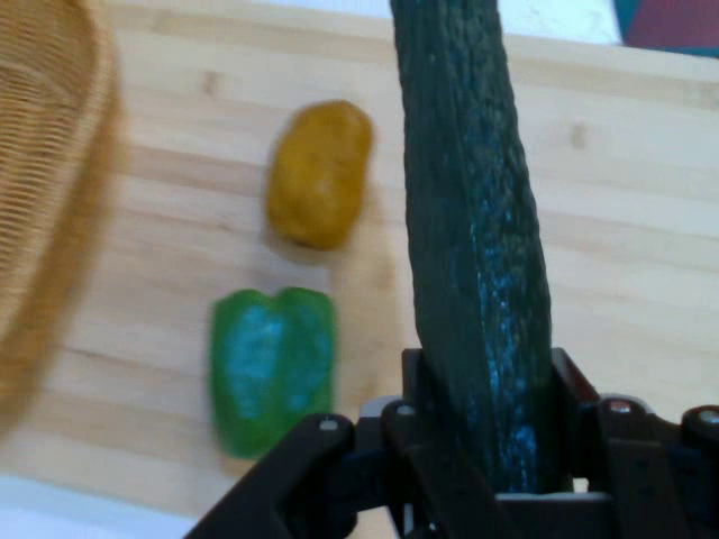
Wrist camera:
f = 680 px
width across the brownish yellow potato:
2.1 inches
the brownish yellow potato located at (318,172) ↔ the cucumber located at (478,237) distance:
8.9 inches
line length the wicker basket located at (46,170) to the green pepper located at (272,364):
8.8 inches
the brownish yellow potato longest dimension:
3.3 inches
